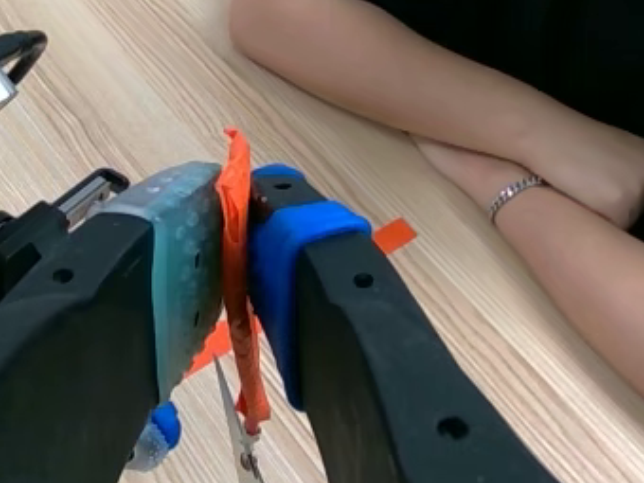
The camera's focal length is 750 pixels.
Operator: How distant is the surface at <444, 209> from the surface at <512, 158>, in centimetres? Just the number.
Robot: 6.6
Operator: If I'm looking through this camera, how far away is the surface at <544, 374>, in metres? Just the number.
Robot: 0.510
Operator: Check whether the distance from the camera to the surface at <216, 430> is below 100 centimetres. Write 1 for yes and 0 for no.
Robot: 1
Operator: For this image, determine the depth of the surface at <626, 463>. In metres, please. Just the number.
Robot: 0.486
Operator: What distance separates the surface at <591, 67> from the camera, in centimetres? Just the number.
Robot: 51.7
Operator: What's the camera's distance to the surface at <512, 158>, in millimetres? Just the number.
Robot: 546
